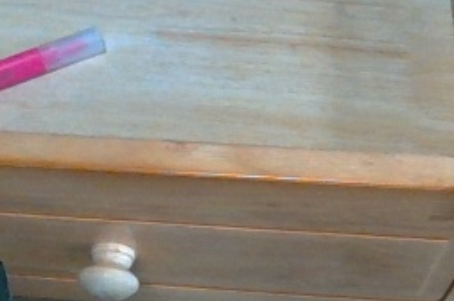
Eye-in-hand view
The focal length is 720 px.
the round knob width (m) = 0.019
3D distance between the drawer seen at 305,128 and the round knob seen at 110,282 (m) = 0.142
range to the round knob (m) = 0.286
